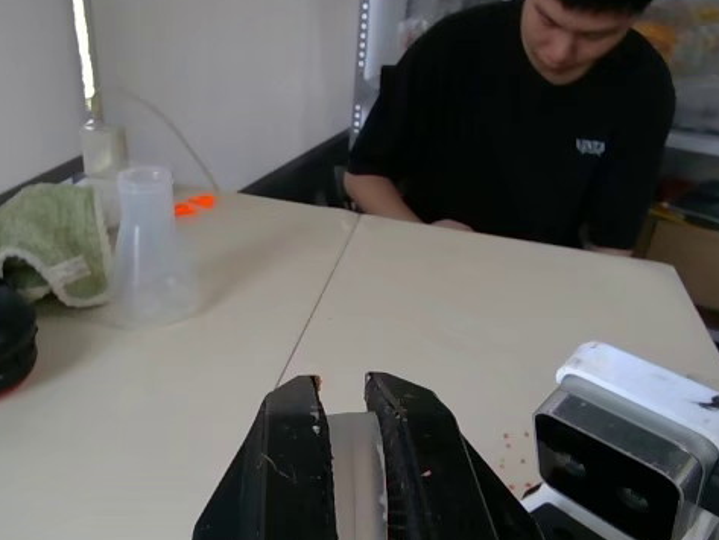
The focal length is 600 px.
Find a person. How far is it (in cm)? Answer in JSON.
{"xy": [529, 114], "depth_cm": 95.2}
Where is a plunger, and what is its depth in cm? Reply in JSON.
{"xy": [357, 481], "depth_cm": 8.1}
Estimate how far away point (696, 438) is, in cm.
14.0
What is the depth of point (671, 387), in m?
0.15
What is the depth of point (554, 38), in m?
0.82
